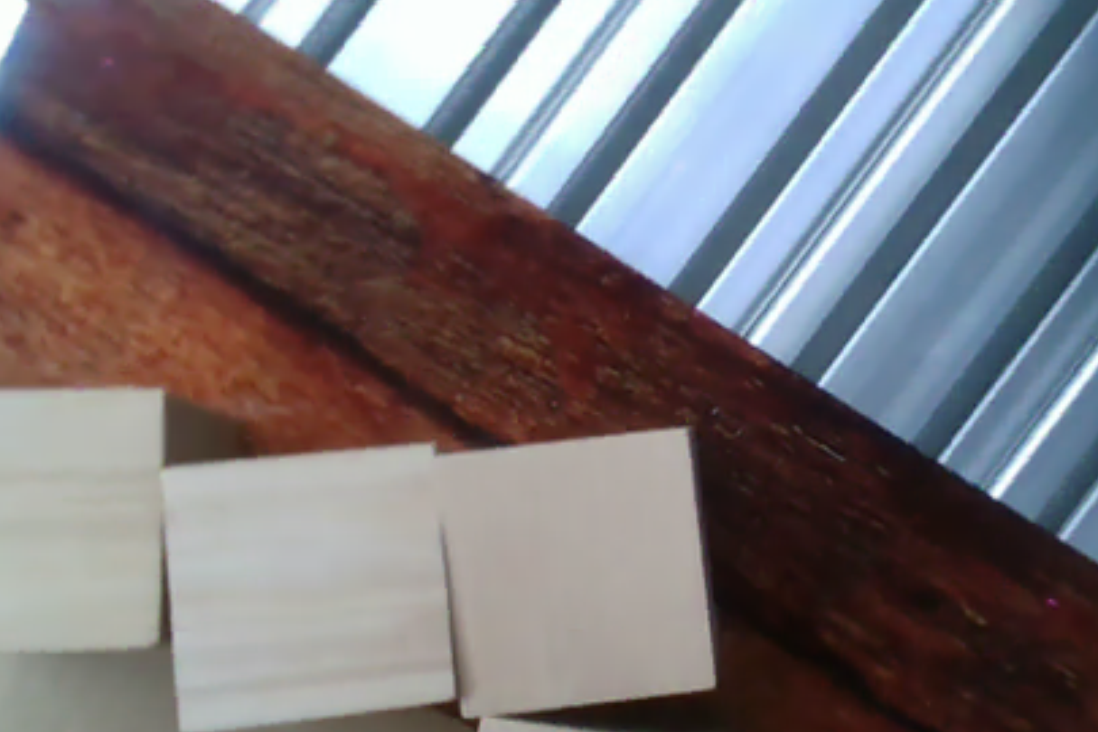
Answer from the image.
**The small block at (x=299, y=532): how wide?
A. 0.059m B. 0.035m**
A. 0.059m

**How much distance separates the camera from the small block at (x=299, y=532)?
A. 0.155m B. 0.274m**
B. 0.274m

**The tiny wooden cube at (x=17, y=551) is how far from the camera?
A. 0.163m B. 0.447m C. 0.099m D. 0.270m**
D. 0.270m

